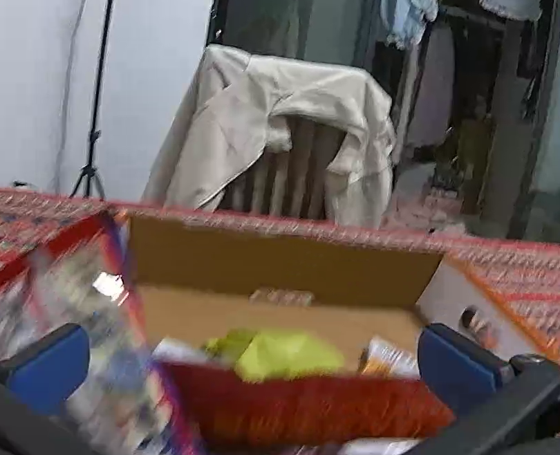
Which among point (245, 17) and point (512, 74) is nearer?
point (245, 17)

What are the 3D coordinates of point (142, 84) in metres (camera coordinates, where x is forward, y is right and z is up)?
(1.801, -0.501, 0.521)

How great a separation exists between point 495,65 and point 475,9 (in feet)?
2.483

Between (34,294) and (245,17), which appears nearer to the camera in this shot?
(34,294)

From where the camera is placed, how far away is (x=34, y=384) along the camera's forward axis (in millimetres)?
100

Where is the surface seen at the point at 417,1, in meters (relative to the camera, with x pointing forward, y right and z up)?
(2.532, 0.751, 1.203)

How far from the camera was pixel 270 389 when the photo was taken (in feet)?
0.903

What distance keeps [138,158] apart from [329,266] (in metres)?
1.511

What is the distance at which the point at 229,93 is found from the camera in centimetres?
121.3

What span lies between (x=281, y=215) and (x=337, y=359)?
1078 mm

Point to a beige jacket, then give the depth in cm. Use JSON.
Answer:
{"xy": [281, 128], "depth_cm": 126.5}

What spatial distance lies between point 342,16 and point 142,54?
885mm

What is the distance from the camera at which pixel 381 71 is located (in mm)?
3281

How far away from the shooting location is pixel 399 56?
323.7 cm

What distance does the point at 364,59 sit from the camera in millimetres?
2106

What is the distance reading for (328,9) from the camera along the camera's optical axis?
208.0 centimetres

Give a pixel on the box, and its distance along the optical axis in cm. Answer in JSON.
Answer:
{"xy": [301, 404], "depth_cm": 28.4}

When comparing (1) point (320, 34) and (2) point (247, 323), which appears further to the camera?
(1) point (320, 34)

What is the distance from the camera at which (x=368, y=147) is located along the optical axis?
1.303 meters
